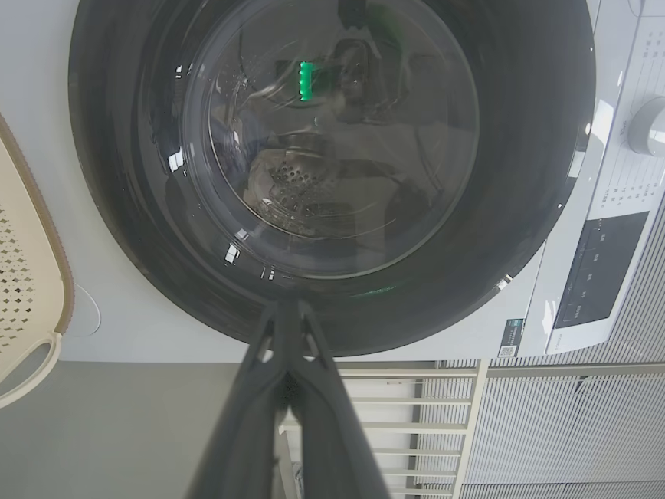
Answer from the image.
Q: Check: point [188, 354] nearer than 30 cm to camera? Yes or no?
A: no
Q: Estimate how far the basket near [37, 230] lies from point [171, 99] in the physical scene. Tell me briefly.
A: About 22.8 cm, straight-line.
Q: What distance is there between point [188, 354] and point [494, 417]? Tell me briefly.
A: Looks like 172.0 cm.
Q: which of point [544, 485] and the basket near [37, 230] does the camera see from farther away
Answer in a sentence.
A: My answer is point [544, 485].
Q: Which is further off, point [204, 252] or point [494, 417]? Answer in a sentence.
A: Point [494, 417] is further.
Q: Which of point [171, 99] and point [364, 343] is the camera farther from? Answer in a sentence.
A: I think point [364, 343].
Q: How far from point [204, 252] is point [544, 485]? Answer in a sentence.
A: The distance is about 235.5 cm.
